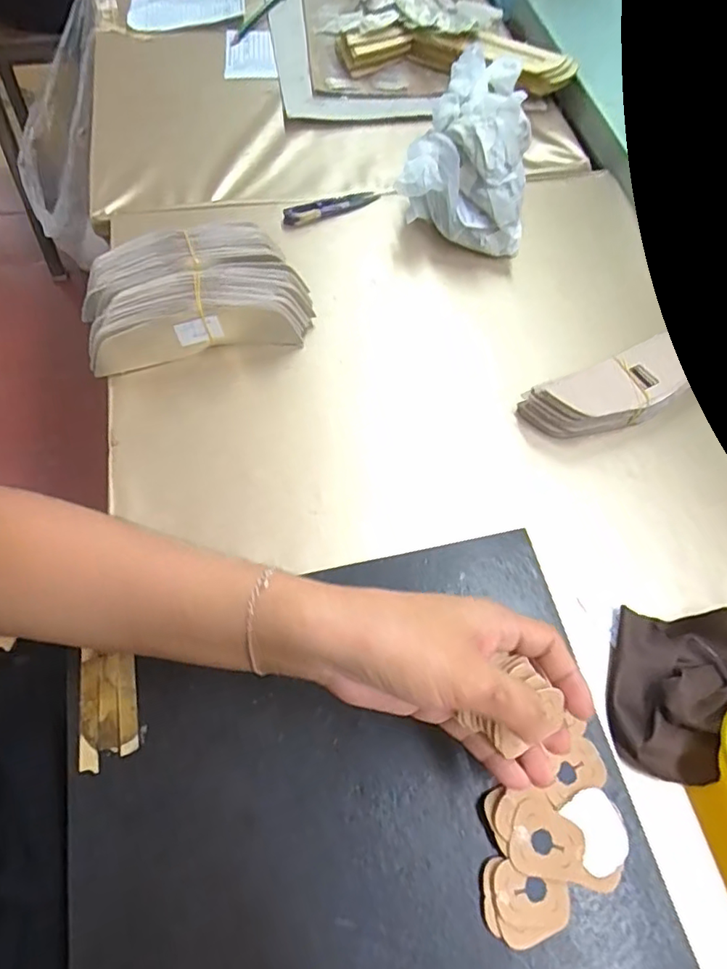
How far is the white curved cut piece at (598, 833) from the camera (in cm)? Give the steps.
Opposite edges: (580, 790), (617, 872)
Real span ≈ 4.9 cm
Span in pixels = √((617 − 580)² + (872 − 790)²) = 90 px
Focal length ≈ 560 px
Depth = focal length × real span ÷ span in pixels = 560 × 4.9 ÷ 90 = 30.5 cm
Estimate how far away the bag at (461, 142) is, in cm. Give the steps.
Opposite edges: (470, 45), (470, 251)
Real span ≈ 19.8 cm
Span in pixels = 251 − 45 = 206 px
Depth = focal length × real span ÷ span in pixels = 560 × 19.8 ÷ 206 = 53.8 cm
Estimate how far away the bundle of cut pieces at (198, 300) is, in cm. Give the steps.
Opposite edges: (83, 321), (307, 285)
Real span ≈ 19.0 cm
Span in pixels = √((307 − 83)² + (321 − 285)²) = 227 px
Depth = focal length × real span ÷ span in pixels = 560 × 19.0 ÷ 227 = 46.9 cm
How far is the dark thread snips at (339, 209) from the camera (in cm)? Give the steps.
Opposite edges: (282, 220), (395, 190)
Real span ≈ 11.8 cm
Span in pixels = √((395 − 282)² + (220 − 190)²) = 117 px
Depth = focal length × real span ÷ span in pixels = 560 × 11.8 ÷ 117 = 56.5 cm
